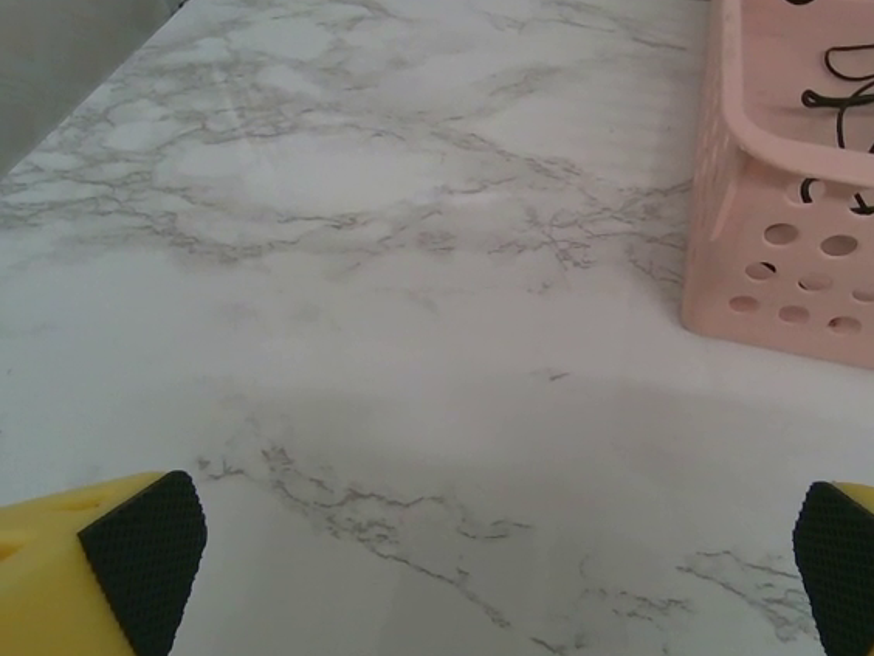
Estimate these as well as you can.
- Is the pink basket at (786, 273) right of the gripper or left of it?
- right
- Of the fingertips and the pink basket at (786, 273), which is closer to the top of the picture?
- the pink basket at (786, 273)
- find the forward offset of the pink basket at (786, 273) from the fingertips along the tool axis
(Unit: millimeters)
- 85 millimeters
